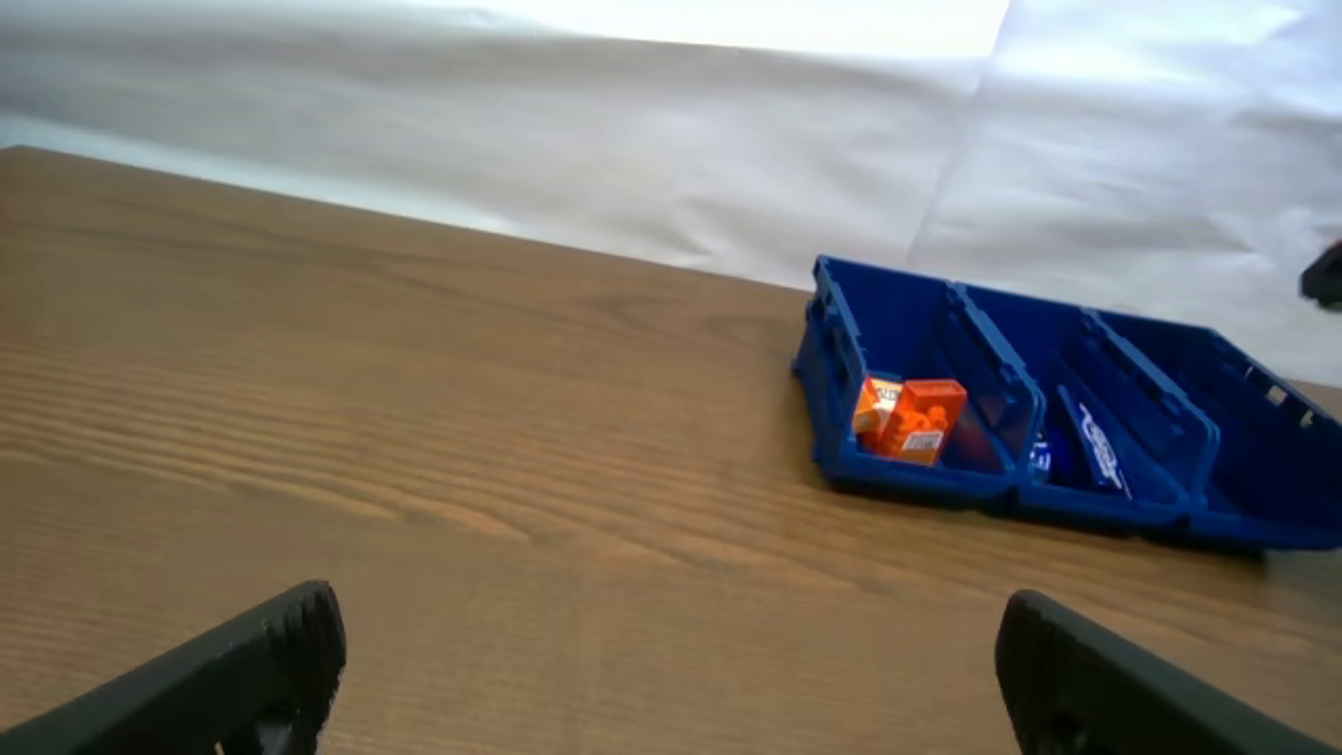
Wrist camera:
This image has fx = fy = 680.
**Question:** So how long's the orange box at (919, 426)? [centimeters] Tell me briefly.
**Answer:** The estimate for the length of the orange box at (919, 426) is 5.0 cm.

**Question:** Compute the depth of the orange box at (919, 426) in camera coordinates. [centimeters] Tell me briefly.
**Answer:** Along the camera's viewing axis, the orange box at (919, 426) is 38.0 cm out.

